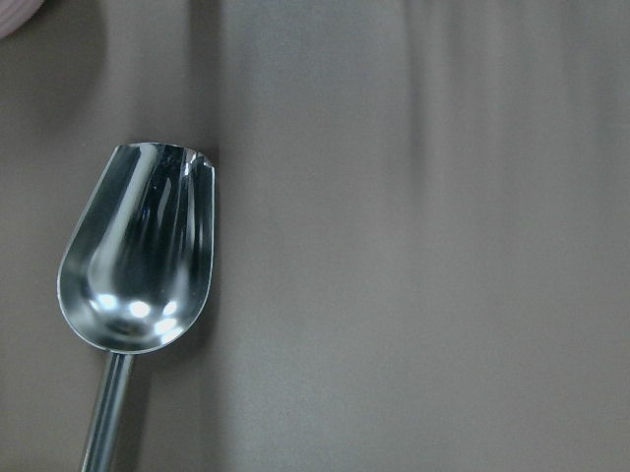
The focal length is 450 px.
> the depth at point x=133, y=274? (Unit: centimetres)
28.8 centimetres.
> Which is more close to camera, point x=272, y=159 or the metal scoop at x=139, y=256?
That's the metal scoop at x=139, y=256.
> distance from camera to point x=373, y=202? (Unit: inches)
It's about 13.3 inches away.
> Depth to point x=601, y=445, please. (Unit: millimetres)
354 millimetres.
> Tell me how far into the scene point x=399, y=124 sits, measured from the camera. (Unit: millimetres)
It's 338 millimetres away.
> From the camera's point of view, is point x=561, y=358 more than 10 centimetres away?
yes
